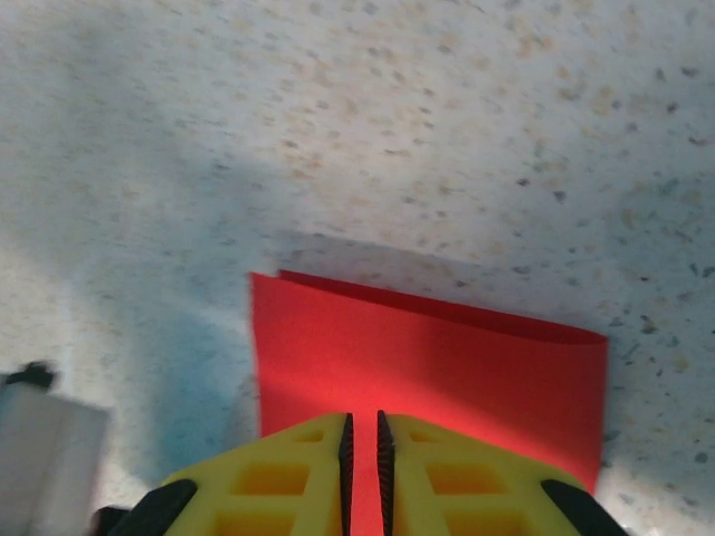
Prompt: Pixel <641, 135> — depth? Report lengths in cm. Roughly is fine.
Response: approx. 9 centimeters

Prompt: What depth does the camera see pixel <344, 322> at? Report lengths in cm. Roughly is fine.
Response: approx. 13 centimeters

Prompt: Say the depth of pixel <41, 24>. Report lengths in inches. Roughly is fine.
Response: approx. 9 inches

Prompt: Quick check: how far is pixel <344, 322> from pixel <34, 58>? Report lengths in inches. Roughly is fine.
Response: approx. 10 inches

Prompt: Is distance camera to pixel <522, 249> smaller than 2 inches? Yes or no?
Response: no

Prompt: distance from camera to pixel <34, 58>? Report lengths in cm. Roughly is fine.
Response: approx. 23 centimeters

